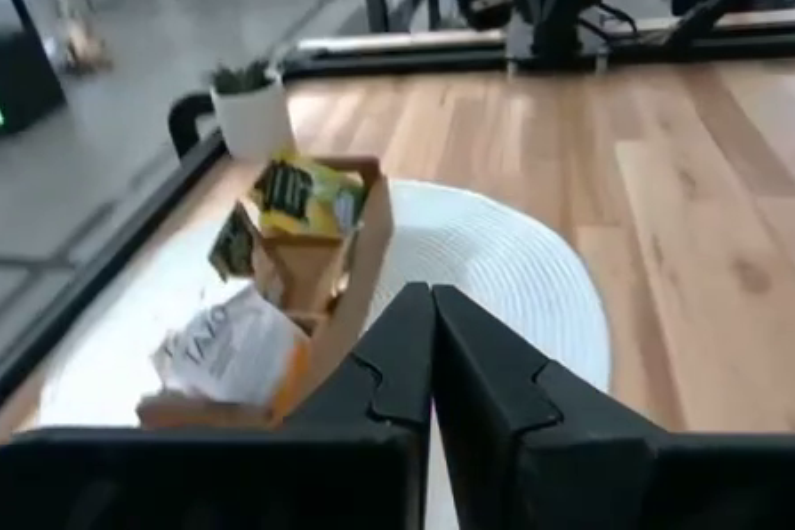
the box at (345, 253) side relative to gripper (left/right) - left
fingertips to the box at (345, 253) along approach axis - 25 centimetres
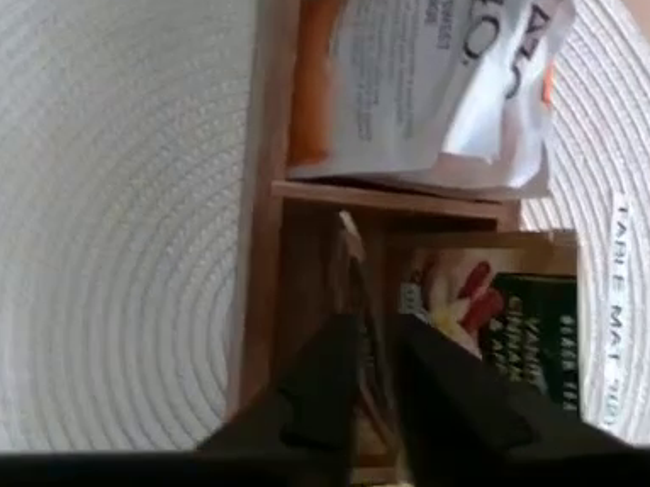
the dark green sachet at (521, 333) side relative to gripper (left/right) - right
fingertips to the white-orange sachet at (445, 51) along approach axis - 4 centimetres
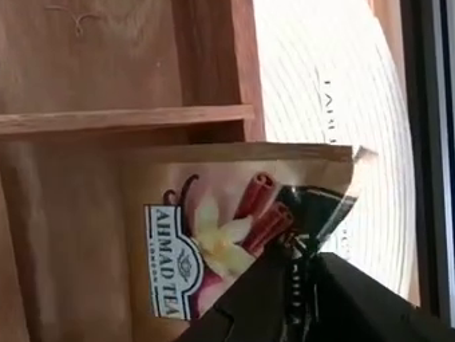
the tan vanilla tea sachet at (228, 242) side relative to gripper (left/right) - left
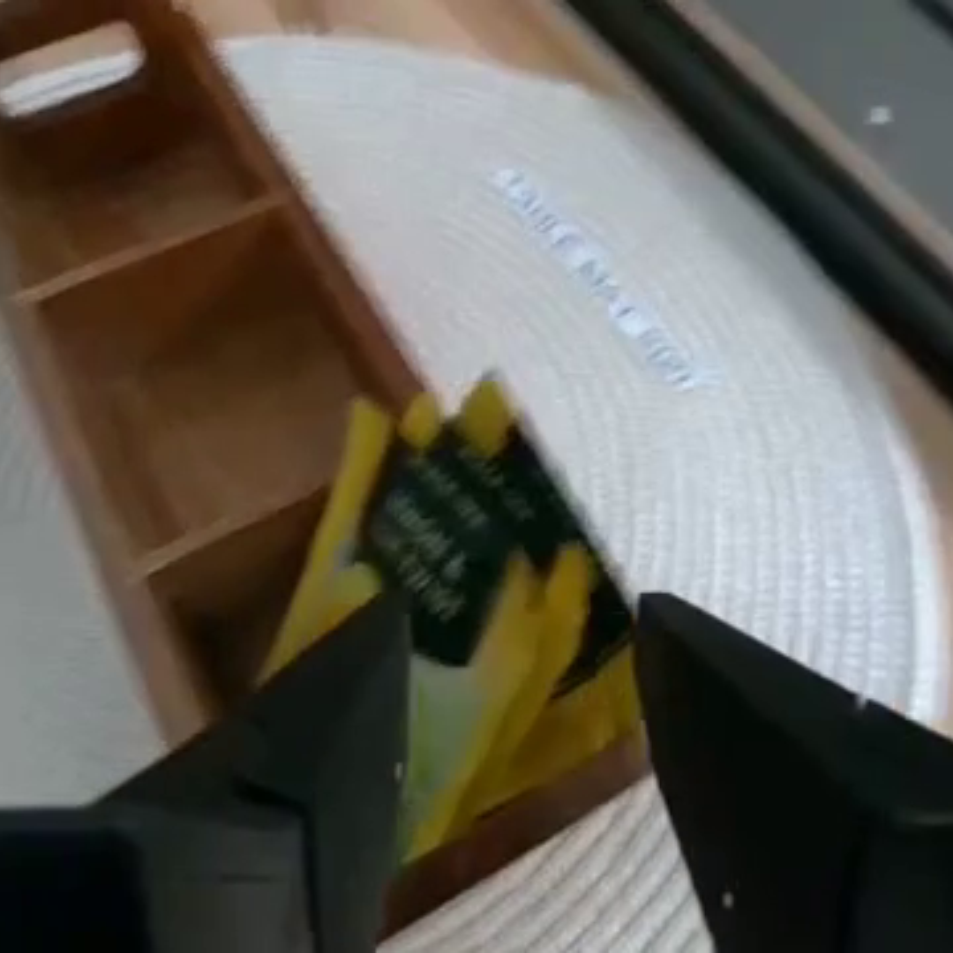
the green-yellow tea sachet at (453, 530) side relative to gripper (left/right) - left
